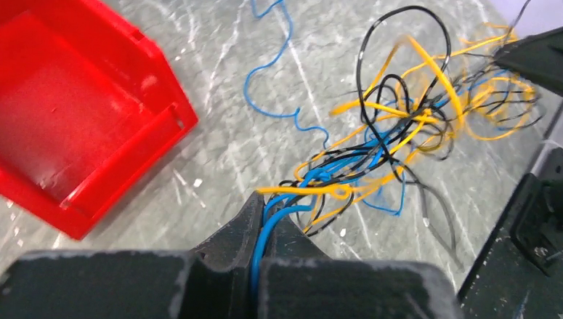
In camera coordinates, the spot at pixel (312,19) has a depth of 37.5 centimeters.
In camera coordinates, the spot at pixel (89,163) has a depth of 23.8 centimeters.
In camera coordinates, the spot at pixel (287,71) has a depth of 33.7 centimeters.
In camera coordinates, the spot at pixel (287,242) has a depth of 8.7 centimeters.
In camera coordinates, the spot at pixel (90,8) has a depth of 19.9 centimeters.
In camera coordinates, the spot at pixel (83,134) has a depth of 24.3 centimeters.
